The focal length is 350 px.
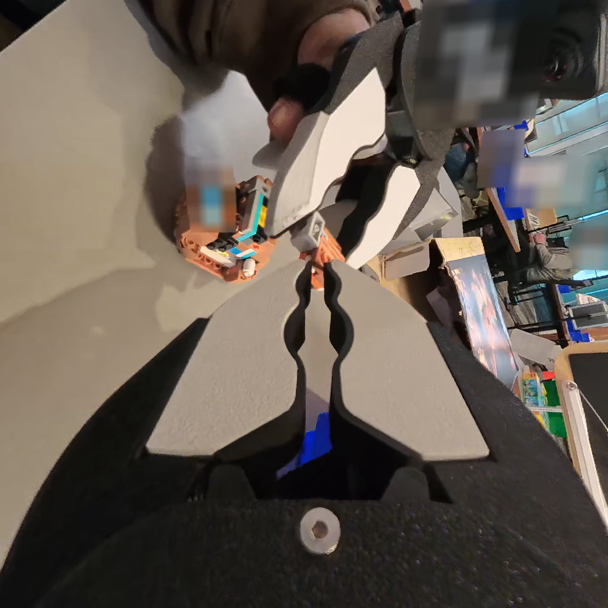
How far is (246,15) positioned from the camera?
21.8cm

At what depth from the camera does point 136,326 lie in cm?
21.0

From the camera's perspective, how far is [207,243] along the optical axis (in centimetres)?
22.2

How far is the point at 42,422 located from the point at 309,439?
16.9 cm

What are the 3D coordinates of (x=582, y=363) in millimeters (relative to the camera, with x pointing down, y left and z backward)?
(88, -422, -516)

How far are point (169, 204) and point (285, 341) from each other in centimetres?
19.2

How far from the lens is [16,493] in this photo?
159mm

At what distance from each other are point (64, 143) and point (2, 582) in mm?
215

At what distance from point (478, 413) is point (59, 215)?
0.704 feet

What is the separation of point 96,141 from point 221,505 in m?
0.231

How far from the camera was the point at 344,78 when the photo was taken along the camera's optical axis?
144 mm

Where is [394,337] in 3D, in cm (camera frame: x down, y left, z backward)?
(0.8, -2.4, -9.0)

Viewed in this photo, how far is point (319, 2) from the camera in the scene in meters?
0.201

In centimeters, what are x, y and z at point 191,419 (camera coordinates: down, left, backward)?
(2.2, 2.2, -7.1)

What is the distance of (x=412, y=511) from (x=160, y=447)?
0.045 m

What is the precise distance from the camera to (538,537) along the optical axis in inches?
2.11

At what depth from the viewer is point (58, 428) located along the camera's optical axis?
0.570 ft

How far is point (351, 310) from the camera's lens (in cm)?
9.9
